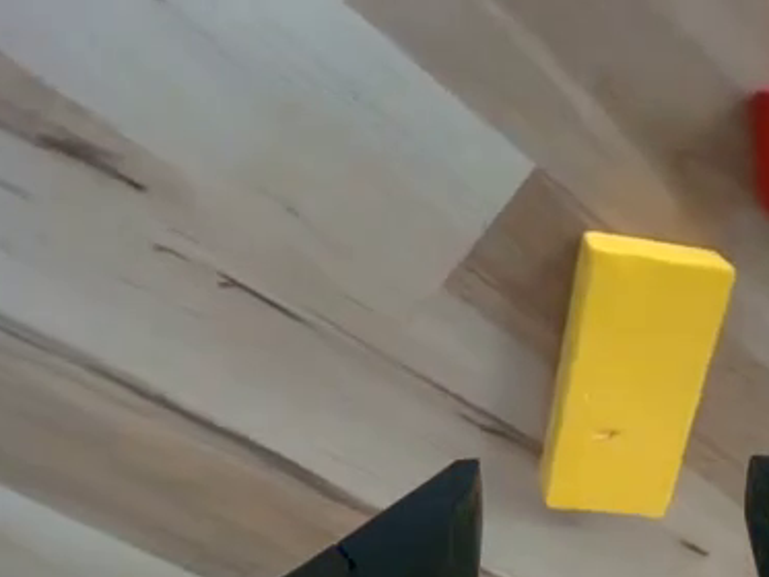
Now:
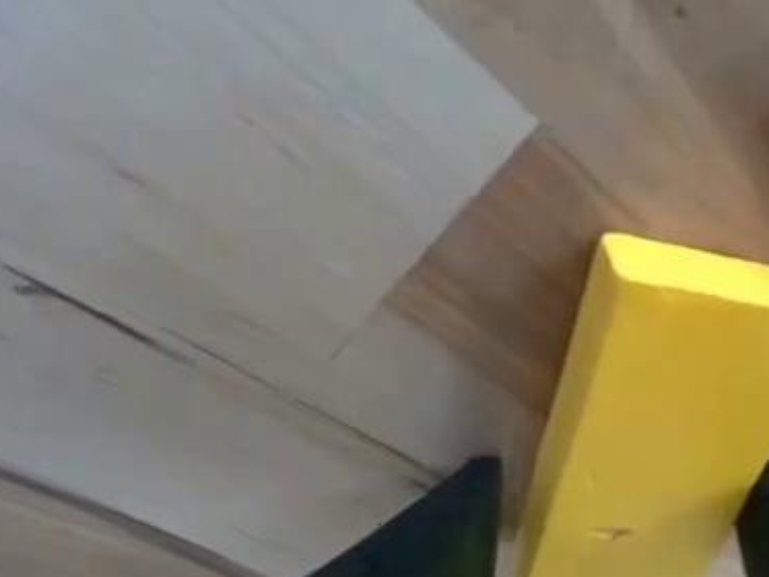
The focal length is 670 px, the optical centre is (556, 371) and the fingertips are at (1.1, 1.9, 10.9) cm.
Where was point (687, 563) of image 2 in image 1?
[658, 456]
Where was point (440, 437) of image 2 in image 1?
[484, 383]
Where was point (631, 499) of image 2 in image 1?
[618, 407]
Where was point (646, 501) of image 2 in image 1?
[628, 409]
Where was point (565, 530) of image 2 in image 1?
[573, 436]
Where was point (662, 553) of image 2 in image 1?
[642, 450]
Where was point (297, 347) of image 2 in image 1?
[390, 318]
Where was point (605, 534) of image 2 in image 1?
[603, 435]
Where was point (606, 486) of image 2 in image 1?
[599, 399]
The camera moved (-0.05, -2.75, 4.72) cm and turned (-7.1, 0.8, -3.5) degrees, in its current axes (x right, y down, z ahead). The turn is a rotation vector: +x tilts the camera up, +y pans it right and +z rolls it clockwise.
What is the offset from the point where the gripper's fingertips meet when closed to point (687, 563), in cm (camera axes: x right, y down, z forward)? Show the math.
Same point in image 1: (658, 456)
Lens distortion: small
Corrected for the turn = (658, 456) rotated by (7.1, -0.8, 3.5) degrees = (645, 378)
Disparity in y = 378 - 563 = -185 px
Pixels from centre = 378 - 371 = 7 px
Depth = (focal length * move down - pixels from centre * move ahead) / disparity = (670 * (-2.75) - 7 * 4.72) / (-185) = (-1842.5 - 33.04) / (-185) = -1875.54 / (-185) = 10.1 cm
Right of the camera = (x - centre x) * depth / focal length = (687 - 556) * 10.1 / 670 = 2.0 cm
Down from the camera = (y - centre y) * depth / focal length = (563 - 371) * 10.1 / 670 = 2.9 cm
Offset = (right, down, depth) - fingertips = (2.0, 2.9, 10.1) - (1.1, 1.9, 10.9) = (0.9, 1.0, -0.8) cm
Between the fingers? yes
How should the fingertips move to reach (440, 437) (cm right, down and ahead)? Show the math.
Same point in image 1: (484, 383)
Lens distortion: small
Corrected for the turn = (484, 383) rotated by (7.1, -0.8, 3.5) degrees = (476, 295)
Disparity in y = 295 - 437 = -142 px
Pixels from centre = 295 - 371 = -76 px
Depth = (focal length * move down - pixels from centre * move ahead) / disparity = (670 * (-2.75) - (-76) * 4.72) / (-142) = (-1842.5 - (-358.72)) / (-142) = -1483.78 / (-142) = 10.4 cm
Right of the camera = (x - centre x) * depth / focal length = (440 - 556) * 10.4 / 670 = -1.8 cm
Down from the camera = (y - centre y) * depth / focal length = (437 - 371) * 10.4 / 670 = 1.0 cm
Offset = (right, down, depth) - fingertips = (-1.8, 1.0, 10.4) - (1.1, 1.9, 10.9) = (-2.9, -0.9, -0.5) cm
Between the fingers? maybe
